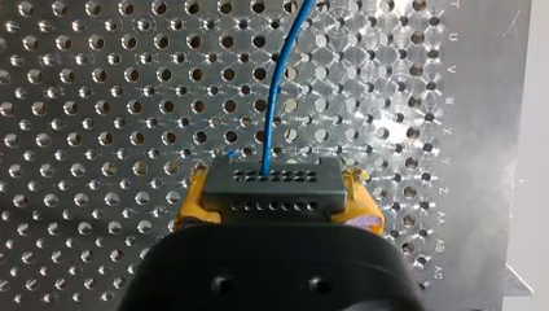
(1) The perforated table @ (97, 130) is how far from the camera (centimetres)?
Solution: Its depth is about 25.1cm.
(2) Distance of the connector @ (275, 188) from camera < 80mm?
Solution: No
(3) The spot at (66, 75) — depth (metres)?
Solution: The depth is 0.246m.
